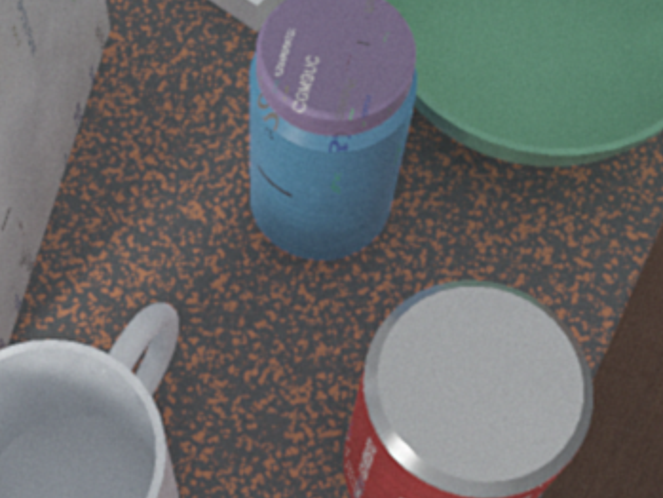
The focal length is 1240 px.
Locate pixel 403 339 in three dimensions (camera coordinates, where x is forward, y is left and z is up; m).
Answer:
(0.408, -0.023, -0.030)

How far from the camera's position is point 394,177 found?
0.499m

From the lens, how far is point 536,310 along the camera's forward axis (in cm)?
41.5

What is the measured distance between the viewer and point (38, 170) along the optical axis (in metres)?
0.508

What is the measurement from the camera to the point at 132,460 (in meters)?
0.493

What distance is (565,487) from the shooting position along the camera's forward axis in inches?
47.26

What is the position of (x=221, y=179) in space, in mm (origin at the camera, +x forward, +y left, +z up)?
(553, 49, 31)

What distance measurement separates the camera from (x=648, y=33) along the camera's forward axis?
0.577 m

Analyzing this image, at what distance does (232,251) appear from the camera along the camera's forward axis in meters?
0.538

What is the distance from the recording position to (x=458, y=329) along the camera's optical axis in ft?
1.347

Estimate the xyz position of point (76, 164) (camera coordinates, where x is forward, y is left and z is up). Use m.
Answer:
(0.552, 0.114, 0.038)

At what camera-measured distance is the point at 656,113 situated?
0.547 meters
